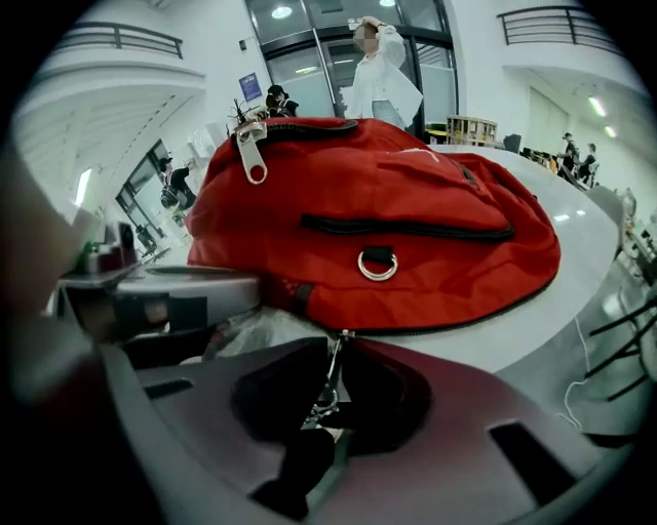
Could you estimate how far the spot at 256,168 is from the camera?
0.083 m
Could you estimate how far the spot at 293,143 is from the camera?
0.090 m
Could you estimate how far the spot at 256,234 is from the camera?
0.116 m
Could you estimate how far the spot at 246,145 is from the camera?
0.075 m
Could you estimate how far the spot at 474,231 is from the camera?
0.102 m
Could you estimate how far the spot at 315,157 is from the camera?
0.095 m
